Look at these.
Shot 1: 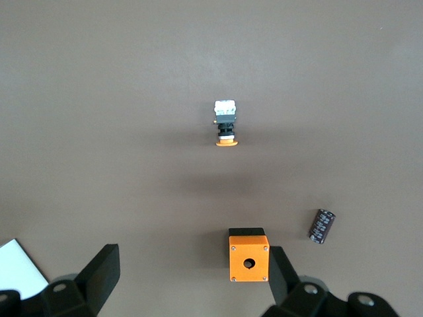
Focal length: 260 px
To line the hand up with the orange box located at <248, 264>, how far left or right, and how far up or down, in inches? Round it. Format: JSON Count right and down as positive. {"right_in": 3, "down_in": 7}
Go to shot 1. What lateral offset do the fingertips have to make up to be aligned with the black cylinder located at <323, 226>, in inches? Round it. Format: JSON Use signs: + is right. {"right_in": 9}
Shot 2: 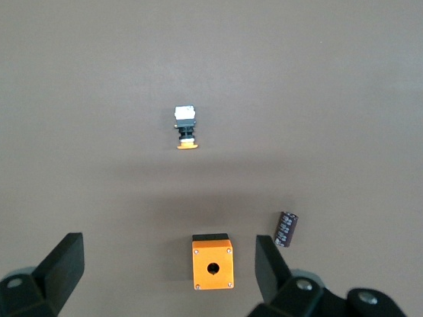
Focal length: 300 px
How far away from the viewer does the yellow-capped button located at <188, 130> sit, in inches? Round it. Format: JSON {"value_in": 22}
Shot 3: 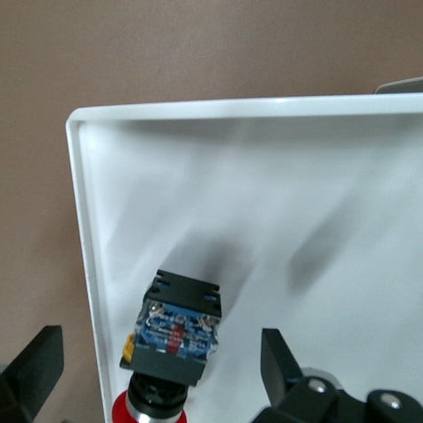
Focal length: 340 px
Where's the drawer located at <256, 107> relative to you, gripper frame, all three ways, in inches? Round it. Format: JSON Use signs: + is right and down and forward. {"right_in": 1, "down_in": -4, "forward_in": -2}
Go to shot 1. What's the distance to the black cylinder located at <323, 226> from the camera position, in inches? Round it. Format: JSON {"value_in": 19}
